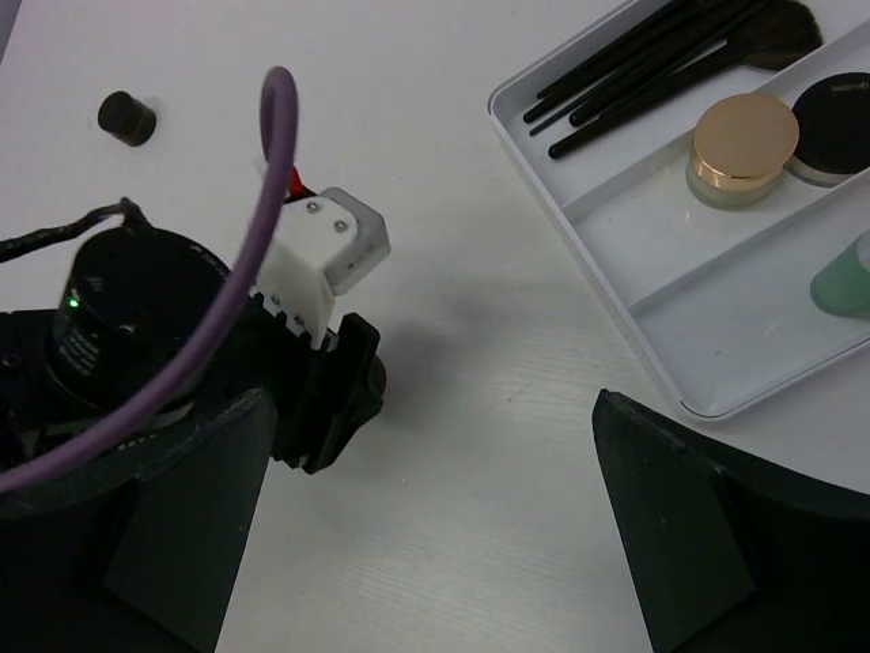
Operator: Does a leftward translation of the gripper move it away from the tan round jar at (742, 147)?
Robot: Yes
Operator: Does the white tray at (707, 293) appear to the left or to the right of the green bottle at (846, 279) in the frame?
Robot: Left
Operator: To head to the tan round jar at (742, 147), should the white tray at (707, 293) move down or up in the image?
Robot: Up
